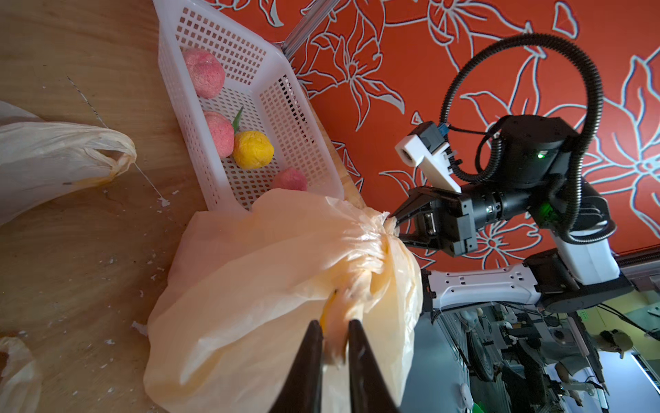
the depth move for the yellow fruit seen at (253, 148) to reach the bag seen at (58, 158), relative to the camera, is closer
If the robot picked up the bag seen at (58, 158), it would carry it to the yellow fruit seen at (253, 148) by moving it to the right in the frame.
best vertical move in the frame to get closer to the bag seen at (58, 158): up
